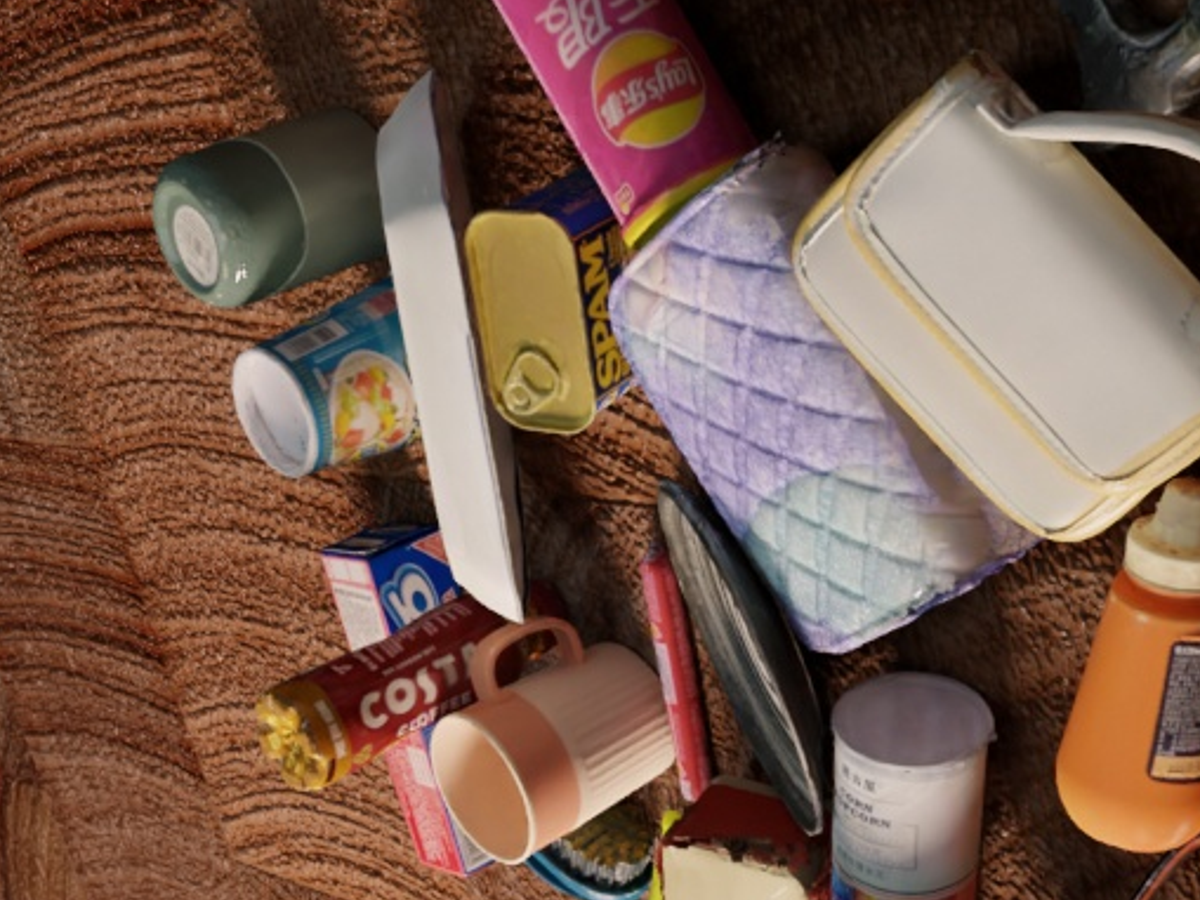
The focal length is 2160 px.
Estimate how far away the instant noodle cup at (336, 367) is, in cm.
112.7
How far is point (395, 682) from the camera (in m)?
1.107
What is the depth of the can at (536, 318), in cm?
97.3
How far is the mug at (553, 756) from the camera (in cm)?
113.0
